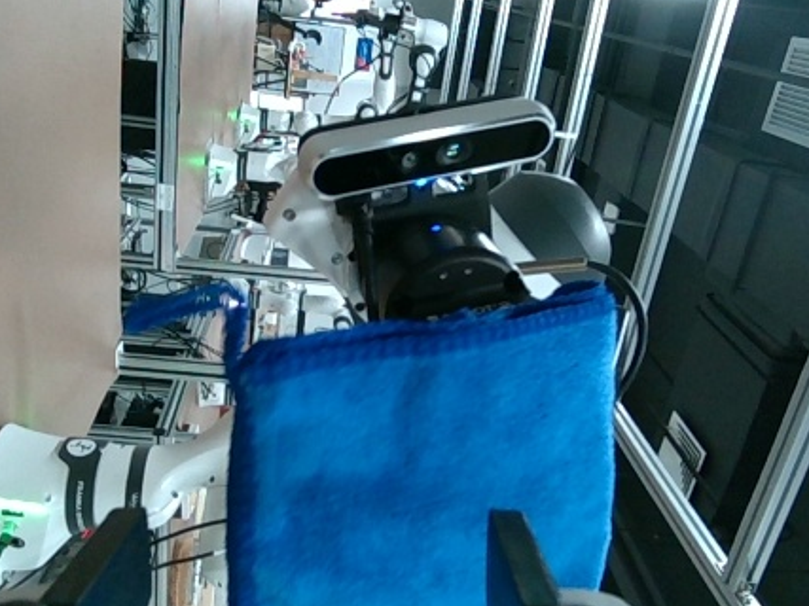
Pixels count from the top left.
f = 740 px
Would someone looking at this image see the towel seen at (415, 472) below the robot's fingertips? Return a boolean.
False.
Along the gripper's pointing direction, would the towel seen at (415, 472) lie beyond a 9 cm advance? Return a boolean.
False
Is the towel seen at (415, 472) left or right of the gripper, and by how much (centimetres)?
Right 2.5 cm.
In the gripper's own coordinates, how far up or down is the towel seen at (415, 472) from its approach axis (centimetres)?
Up 0.6 cm.
